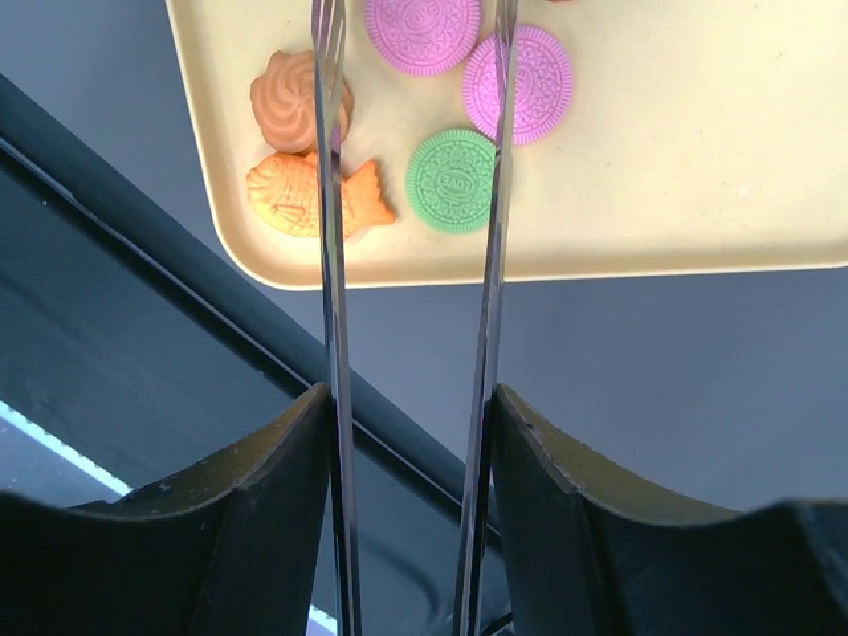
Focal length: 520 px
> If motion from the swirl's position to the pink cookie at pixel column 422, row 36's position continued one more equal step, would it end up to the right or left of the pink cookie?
Right.
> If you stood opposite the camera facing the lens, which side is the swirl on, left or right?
Right.
